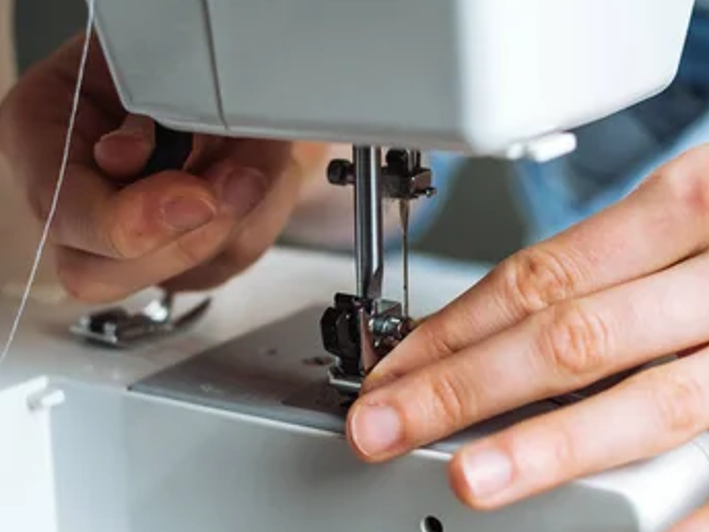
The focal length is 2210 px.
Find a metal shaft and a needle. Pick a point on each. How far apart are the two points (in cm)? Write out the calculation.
Metal shaft: pixel (369, 221), depth: about 51.4 cm
Needle: pixel (404, 258), depth: about 53.6 cm
Difference across the image: about 1.2 cm
Depth difference = 53.6 - 51.4 = 2.2 cm
Total distance = sqrt(difference across the image^2 + depth difference^2) = sqrt(1.2^2 + 2.2^2) = 2.5 cm
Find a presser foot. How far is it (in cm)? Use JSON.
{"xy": [137, 324], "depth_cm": 58.8}
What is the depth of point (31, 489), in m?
0.558
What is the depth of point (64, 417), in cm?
55.6
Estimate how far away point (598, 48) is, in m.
0.465
